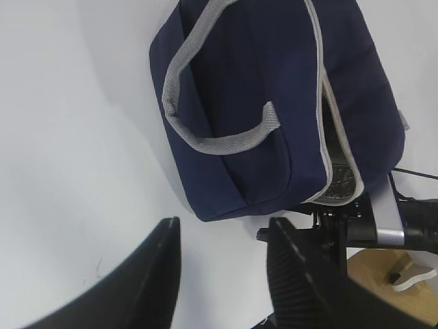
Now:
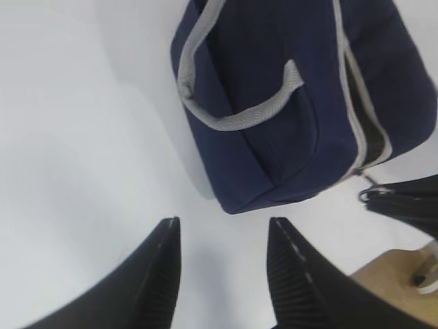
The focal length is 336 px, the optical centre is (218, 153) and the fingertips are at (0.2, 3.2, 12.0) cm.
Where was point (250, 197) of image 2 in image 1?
[224, 210]
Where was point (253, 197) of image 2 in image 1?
[226, 211]
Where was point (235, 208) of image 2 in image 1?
[208, 217]
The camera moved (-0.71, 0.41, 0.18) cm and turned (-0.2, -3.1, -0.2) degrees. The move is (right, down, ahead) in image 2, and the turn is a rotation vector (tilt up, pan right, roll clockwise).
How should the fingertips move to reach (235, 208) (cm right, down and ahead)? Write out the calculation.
In image 1: (208, 217)
Lens distortion: small
Without the rotation = (208, 217) rotated by (0.2, 3.1, 0.2) degrees = (226, 216)
Disparity in x = 226 - 235 = -9 px, too small to triangulate
Depth by eye ~ 33.4 cm
Right of the camera = (x - centre x) * depth / focal length = (235 - 218) * 33.4 / 336 = 1.7 cm
Down from the camera = (y - centre y) * depth / focal length = (208 - 153) * 33.4 / 336 = 5.5 cm
Offset = (right, down, depth) - fingertips = (1.7, 5.5, 33.4) - (0.2, 3.2, 12.0) = (1.5, 2.3, 21.4) cm
Between the fingers? no
